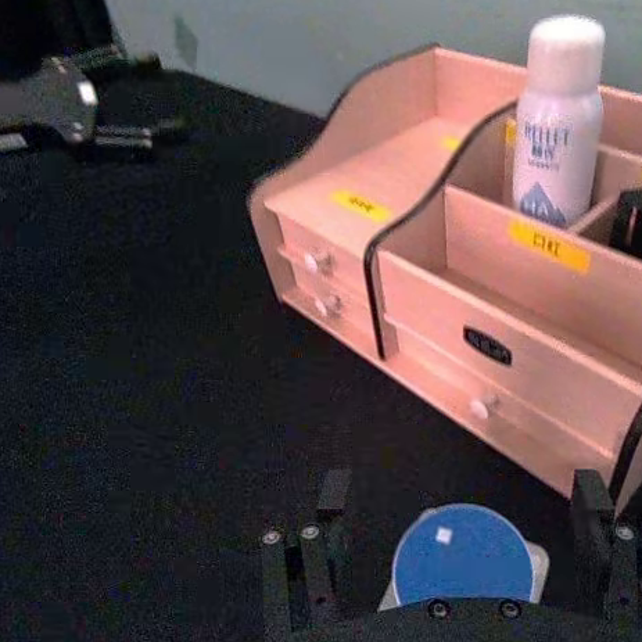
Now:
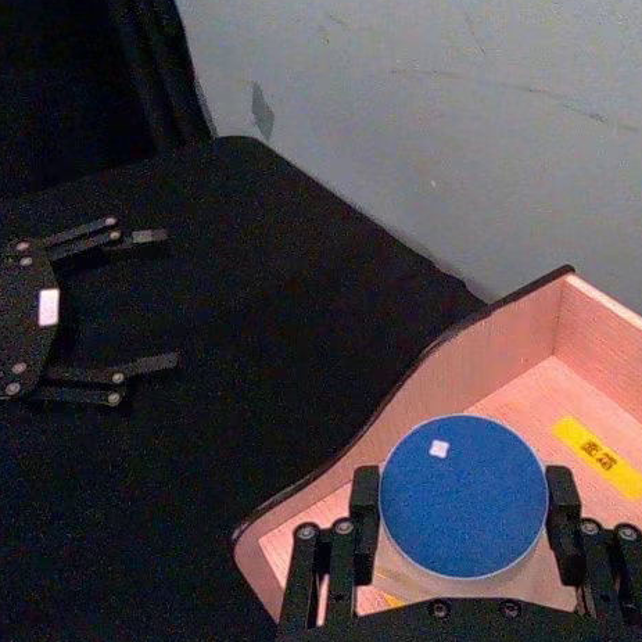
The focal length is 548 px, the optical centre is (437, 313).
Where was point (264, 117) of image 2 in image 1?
[187, 45]
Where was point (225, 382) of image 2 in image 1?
[202, 208]
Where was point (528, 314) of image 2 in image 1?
[414, 74]
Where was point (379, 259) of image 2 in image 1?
[307, 130]
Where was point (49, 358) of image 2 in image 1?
[96, 122]
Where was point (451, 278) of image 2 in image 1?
hidden
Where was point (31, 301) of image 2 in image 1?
[72, 88]
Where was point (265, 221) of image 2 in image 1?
[206, 119]
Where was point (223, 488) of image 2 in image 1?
[219, 257]
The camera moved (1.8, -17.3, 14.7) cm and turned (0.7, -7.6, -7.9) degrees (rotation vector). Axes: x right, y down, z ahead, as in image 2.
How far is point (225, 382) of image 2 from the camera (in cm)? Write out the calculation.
In image 1: (202, 208)
Lens distortion: small
Corrected for the turn = (202, 208) rotated by (-0.7, 7.6, 7.9) degrees = (299, 194)
Shift in y = 194 − 382 = -188 px
Pixels from centre = 194 − 313 = -119 px
Depth = (focal length × move down − pixels from centre × move ahead) / shift = (548 × (-17.3) − (-119) × 14.7) / (-188) = (-9480.4 − (-1749.3)) / (-188) = -7731.1 / (-188) = 41.1 cm
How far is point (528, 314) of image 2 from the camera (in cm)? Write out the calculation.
In image 1: (414, 74)
Lens distortion: small
Corrected for the turn = (414, 74) rotated by (-0.7, 7.6, 7.9) degrees = (519, 84)
Shift in y = 84 − 314 = -230 px
Pixels from centre = 84 − 313 = -229 px
Depth = (focal length × move down − pixels from centre × move ahead) / shift = (548 × (-17.3) − (-229) × 14.7) / (-230) = (-9480.4 − (-3366.3)) / (-230) = -6114.1 / (-230) = 26.6 cm
